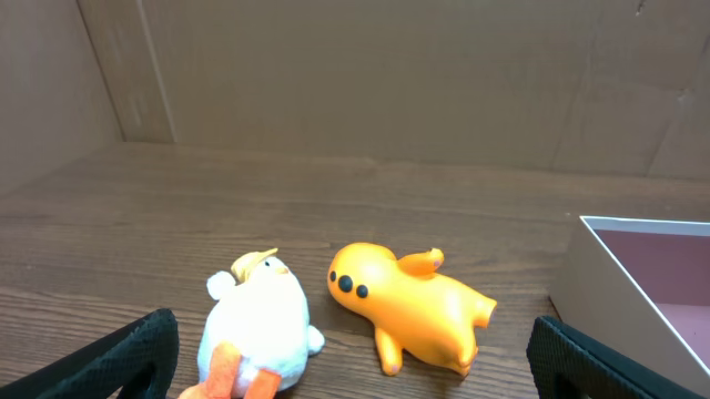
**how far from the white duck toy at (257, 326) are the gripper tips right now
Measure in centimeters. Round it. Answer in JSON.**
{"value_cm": 16}

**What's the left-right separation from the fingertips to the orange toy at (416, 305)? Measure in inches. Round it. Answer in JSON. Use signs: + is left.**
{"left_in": -2}

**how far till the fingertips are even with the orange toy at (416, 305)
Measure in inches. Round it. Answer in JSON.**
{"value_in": 5}

